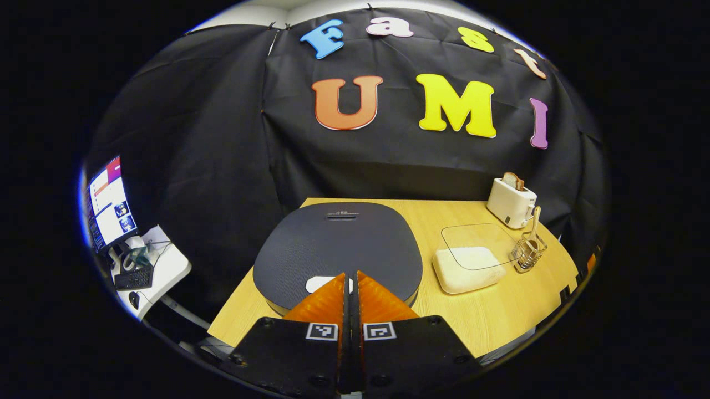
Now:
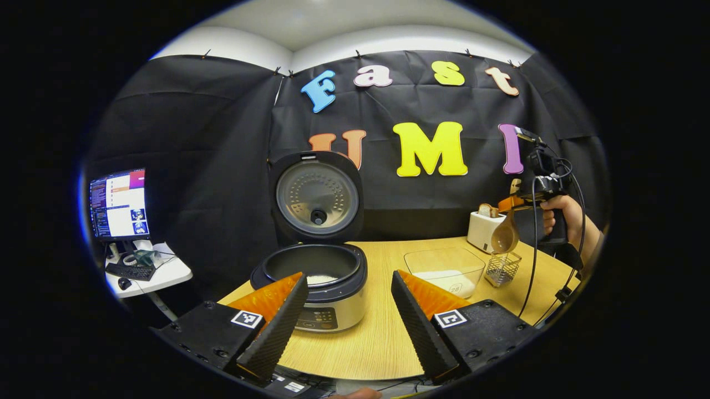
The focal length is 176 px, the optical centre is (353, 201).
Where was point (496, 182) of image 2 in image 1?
[522, 152]
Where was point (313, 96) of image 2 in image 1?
[316, 43]
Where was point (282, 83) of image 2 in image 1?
[277, 35]
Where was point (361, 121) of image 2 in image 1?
[376, 67]
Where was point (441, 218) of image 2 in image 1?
[464, 179]
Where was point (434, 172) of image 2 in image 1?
[461, 129]
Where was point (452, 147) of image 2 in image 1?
[482, 107]
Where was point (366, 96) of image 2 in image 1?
[383, 44]
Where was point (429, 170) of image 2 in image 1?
[456, 127]
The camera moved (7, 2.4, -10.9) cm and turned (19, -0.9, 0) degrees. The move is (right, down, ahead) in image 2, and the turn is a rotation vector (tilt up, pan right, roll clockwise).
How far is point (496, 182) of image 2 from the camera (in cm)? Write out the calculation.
Same point in image 1: (522, 152)
Lens distortion: too large to triangulate
Depth ≈ 61.6 cm
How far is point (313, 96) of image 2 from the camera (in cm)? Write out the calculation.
Same point in image 1: (316, 43)
Lens distortion: too large to triangulate
Depth ≈ 88.1 cm
